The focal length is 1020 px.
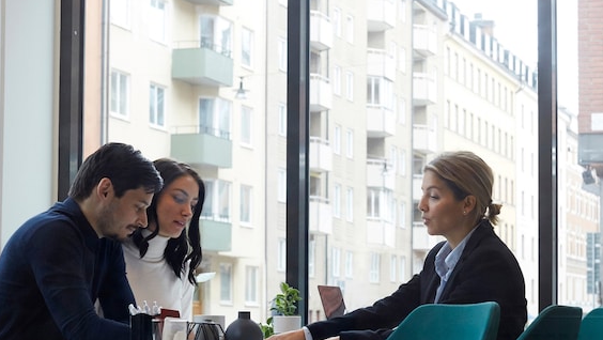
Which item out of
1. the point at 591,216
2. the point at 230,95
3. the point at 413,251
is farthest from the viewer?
the point at 230,95

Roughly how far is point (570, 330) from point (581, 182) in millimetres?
302

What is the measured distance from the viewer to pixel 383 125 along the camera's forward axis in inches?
89.1

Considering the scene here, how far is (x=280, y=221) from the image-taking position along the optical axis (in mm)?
3603

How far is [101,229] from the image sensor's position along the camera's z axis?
104 inches

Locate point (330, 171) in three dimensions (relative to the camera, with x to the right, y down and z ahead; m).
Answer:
(0.08, 0.00, 2.61)

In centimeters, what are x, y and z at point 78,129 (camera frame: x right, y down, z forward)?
(-99, -18, 457)

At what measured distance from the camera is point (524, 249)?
2.23 m

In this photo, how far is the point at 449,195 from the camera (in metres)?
2.36

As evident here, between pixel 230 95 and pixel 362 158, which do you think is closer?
pixel 362 158

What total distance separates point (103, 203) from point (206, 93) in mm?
1579

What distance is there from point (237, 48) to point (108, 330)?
1.98 metres

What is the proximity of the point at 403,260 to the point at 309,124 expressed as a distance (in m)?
0.56

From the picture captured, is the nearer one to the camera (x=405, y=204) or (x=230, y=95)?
(x=405, y=204)

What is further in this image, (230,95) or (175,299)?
(230,95)

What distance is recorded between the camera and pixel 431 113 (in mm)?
2249

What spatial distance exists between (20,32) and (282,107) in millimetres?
1719

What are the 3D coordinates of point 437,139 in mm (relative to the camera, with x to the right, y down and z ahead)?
(299, -67, 2228)

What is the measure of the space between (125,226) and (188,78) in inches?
64.8

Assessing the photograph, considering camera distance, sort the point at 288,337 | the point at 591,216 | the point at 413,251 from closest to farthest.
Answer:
the point at 591,216 → the point at 413,251 → the point at 288,337

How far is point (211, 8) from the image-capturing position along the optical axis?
4.32 metres

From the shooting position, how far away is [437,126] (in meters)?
2.25

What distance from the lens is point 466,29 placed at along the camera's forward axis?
9.10ft
